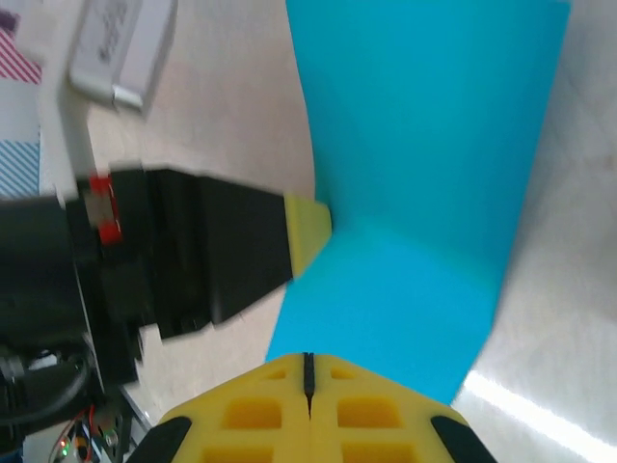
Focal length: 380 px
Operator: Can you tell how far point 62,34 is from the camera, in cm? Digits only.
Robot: 11.8
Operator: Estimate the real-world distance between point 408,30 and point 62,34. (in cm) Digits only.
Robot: 12.5
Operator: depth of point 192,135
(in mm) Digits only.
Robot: 264
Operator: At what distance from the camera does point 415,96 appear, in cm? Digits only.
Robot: 15.2
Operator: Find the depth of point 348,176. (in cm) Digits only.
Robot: 17.6
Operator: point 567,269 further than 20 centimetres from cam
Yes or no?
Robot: no
